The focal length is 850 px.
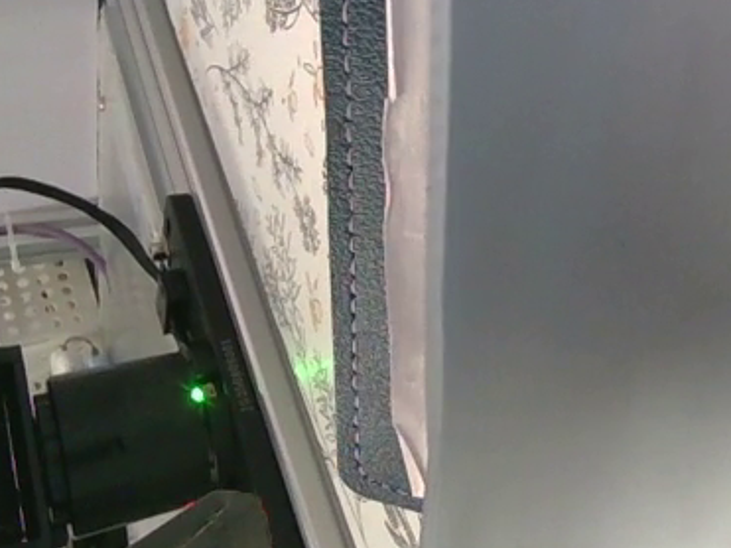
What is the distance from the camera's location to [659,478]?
0.344ft

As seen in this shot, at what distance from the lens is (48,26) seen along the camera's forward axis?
22.34 inches

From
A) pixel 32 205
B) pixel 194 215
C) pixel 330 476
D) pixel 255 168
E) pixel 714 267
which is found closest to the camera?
pixel 714 267

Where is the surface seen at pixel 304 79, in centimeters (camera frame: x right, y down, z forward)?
(-1.7, -5.6, 25.1)

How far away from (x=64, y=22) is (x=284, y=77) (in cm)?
35.4

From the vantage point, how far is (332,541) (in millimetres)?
294

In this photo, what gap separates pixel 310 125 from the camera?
252 mm

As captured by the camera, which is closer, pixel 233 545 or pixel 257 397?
pixel 233 545

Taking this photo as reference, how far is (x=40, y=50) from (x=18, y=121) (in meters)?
0.064

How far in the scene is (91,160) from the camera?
0.676 m

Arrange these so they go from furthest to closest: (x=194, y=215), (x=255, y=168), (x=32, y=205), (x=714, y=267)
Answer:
(x=32, y=205)
(x=194, y=215)
(x=255, y=168)
(x=714, y=267)

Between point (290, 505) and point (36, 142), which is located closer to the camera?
point (290, 505)

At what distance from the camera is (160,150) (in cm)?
44.6

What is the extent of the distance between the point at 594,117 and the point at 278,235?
0.718ft

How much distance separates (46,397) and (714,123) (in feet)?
1.006

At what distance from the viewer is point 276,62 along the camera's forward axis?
27.1cm

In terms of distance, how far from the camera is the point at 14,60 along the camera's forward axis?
22.85 inches

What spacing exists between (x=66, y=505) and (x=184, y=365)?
0.063 meters

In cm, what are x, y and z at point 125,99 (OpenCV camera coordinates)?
(-12.9, -9.7, 49.9)

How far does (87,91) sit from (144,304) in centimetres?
18.4

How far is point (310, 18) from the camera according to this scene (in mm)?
238

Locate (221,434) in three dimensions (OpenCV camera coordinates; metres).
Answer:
(-0.052, 0.060, 0.341)

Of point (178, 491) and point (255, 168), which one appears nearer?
point (255, 168)
